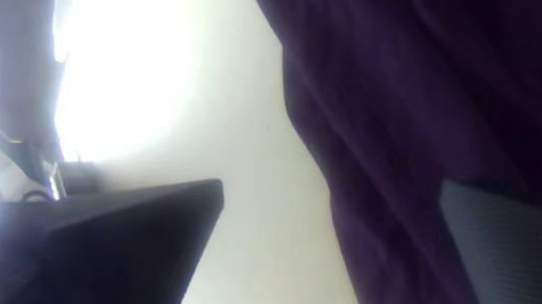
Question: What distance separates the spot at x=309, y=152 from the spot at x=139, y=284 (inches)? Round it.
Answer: roughly 6 inches

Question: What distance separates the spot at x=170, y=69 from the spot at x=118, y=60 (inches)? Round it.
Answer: roughly 5 inches

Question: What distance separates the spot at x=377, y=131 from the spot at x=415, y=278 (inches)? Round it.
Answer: roughly 3 inches

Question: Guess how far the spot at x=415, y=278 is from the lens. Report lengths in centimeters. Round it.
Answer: I'd say 15 centimeters.

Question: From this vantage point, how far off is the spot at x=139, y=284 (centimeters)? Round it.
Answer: The spot at x=139, y=284 sits about 7 centimeters away.

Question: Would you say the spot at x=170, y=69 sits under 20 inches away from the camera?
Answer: Yes

